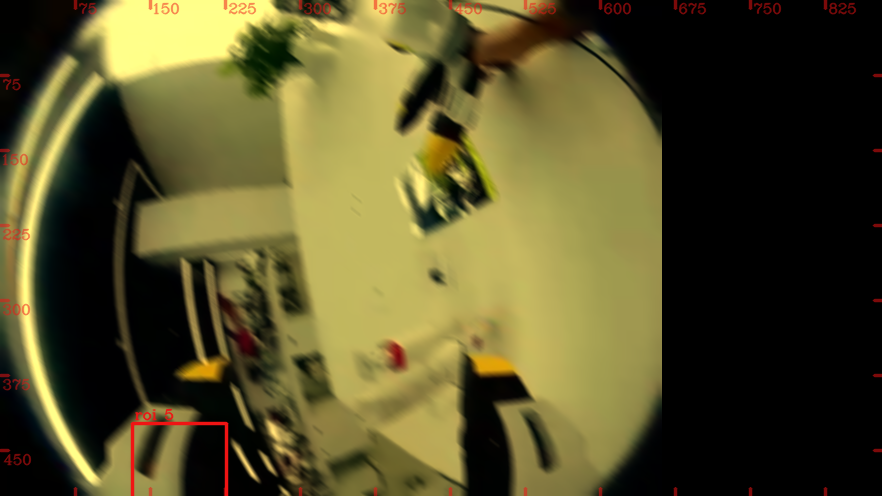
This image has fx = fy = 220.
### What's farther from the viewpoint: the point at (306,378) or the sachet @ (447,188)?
The point at (306,378).

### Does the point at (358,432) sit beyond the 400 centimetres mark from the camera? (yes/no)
No.

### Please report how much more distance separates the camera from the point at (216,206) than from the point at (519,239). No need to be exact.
216 centimetres.

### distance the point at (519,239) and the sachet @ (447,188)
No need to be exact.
13 centimetres.

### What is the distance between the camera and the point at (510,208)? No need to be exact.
20 centimetres.

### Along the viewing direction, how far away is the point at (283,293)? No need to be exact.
393 centimetres.

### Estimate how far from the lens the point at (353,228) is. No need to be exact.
56 centimetres.

